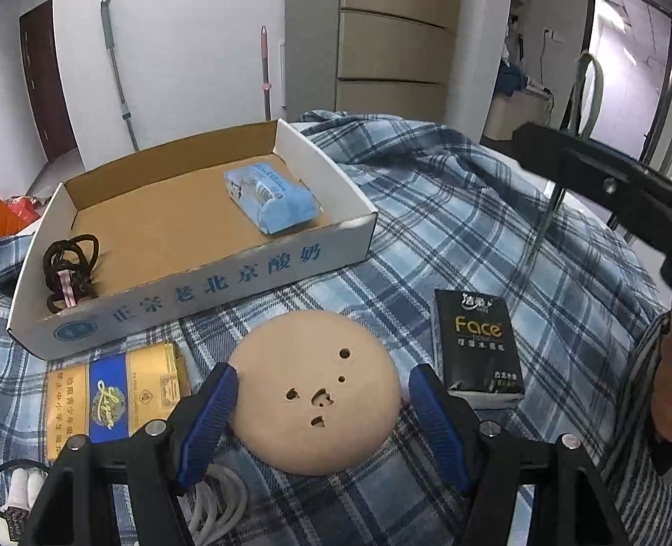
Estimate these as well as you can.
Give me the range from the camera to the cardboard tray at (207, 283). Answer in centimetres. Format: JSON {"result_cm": 15}
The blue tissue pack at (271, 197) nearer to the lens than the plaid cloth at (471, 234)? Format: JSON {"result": true}
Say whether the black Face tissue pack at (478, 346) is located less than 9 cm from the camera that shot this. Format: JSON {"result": false}
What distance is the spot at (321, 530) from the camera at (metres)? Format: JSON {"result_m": 0.09}
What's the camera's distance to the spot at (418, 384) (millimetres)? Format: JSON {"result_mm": 106}
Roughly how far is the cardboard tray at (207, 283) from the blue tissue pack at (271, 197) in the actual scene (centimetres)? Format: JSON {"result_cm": 8}
